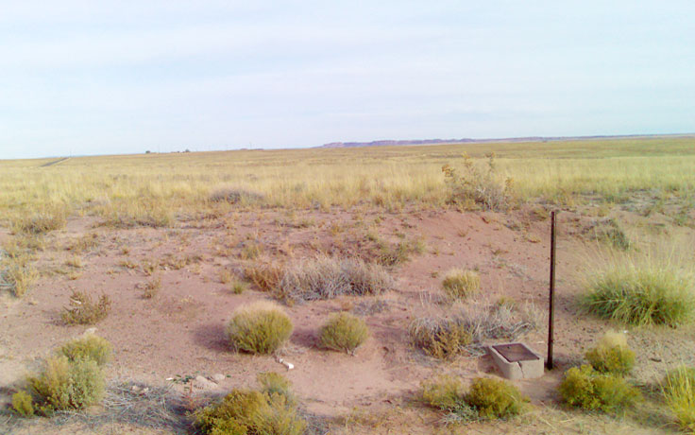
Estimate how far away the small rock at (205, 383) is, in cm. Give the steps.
Edges: (194, 377), (215, 388)
Real span across the view ≈ 24.1 cm
Span in pixels = sqrt((215 - 194)^2 + (388 - 377)^2) = 24 px
Focal length ≈ 470 px
Distance = focal length * real span / span in pixels = 470 * 24.1 / 24 = 472.0 cm
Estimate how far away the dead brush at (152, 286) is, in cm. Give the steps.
Edges: (156, 276), (147, 299)
Real span across the view ≈ 38.7 cm
Span in pixels = sqrt((156 - 147)^2 + (299 - 276)^2) = 25 px
Distance = focal length * real span / span in pixels = 470 * 38.7 / 25 = 727.6 cm
